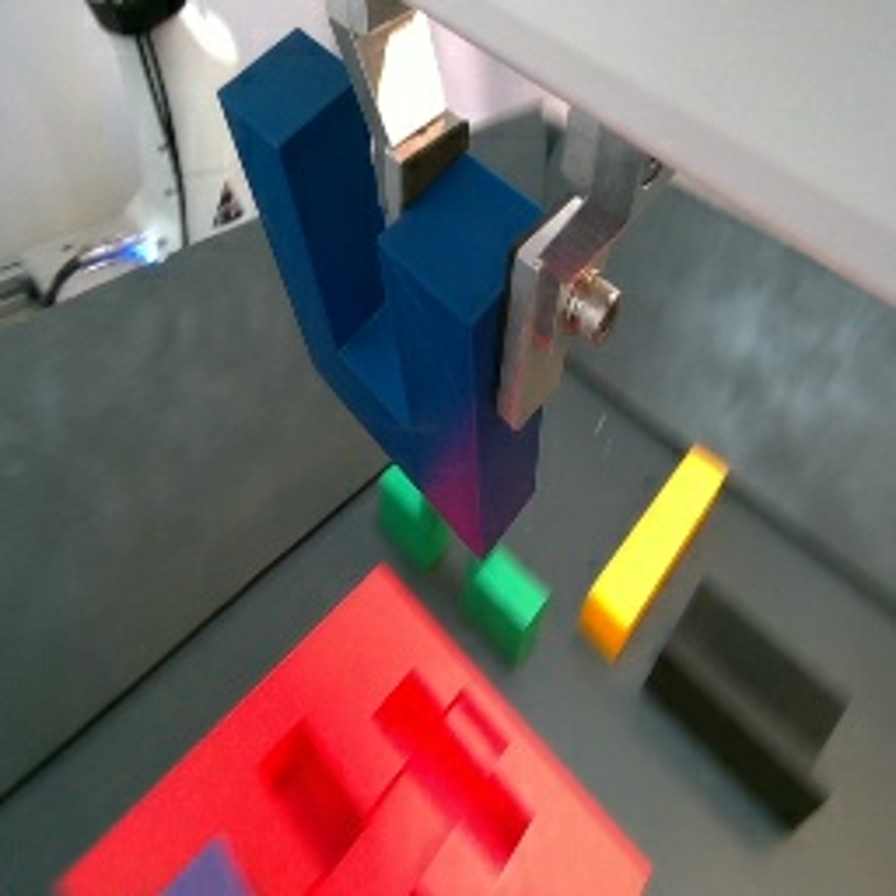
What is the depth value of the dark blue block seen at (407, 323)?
approximately 0.142 m
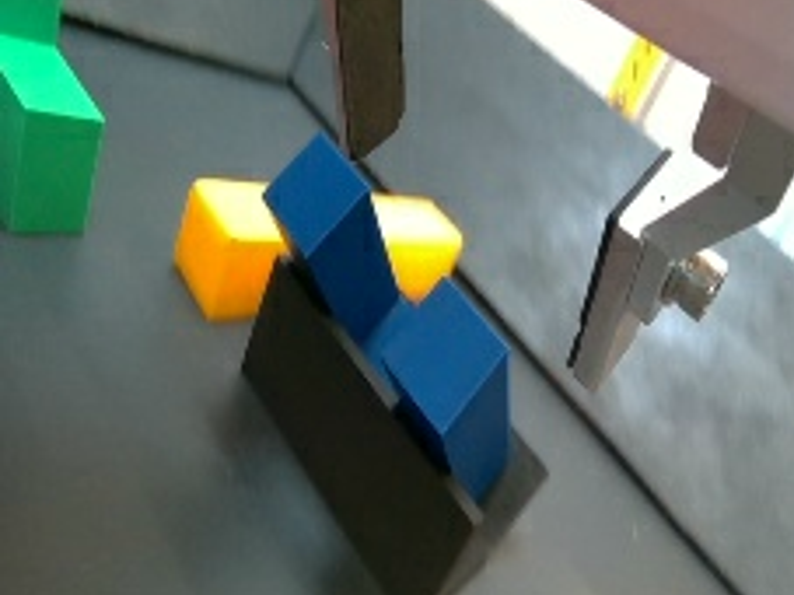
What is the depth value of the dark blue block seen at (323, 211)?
approximately 0.198 m
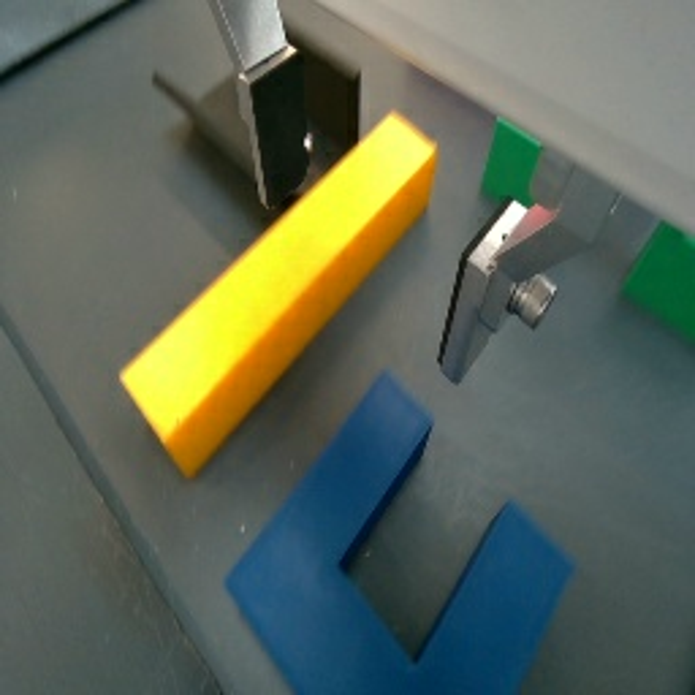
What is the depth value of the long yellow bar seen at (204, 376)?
approximately 0.198 m
